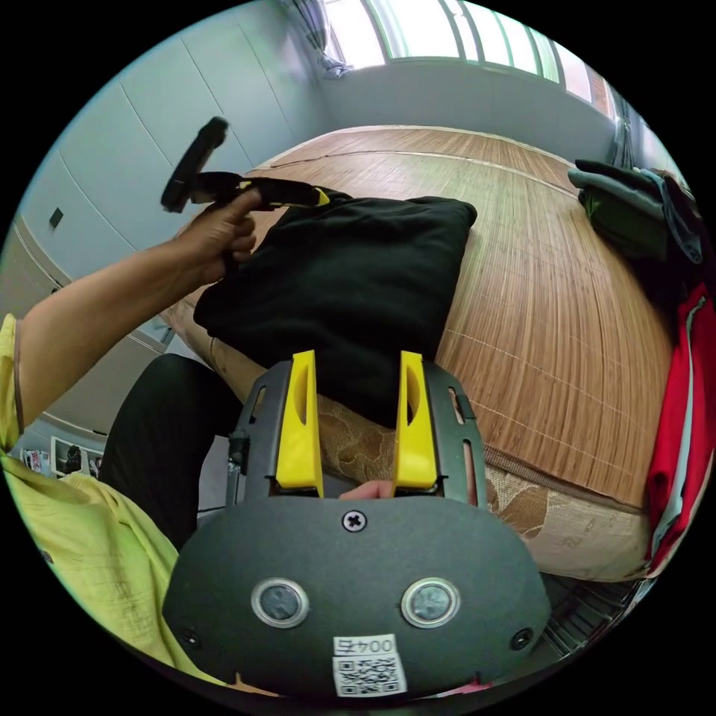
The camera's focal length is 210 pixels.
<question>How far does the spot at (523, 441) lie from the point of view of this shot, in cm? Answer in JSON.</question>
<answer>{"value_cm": 14.9}</answer>
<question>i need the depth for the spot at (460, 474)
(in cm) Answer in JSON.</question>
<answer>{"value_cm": 5.9}</answer>
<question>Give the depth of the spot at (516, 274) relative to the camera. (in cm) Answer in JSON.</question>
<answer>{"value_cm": 22.1}</answer>
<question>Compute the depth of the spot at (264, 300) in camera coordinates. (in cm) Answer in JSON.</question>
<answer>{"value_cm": 21.9}</answer>
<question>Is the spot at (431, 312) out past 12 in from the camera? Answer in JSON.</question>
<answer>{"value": false}</answer>
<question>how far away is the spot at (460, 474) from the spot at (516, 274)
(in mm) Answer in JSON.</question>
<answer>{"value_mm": 294}</answer>
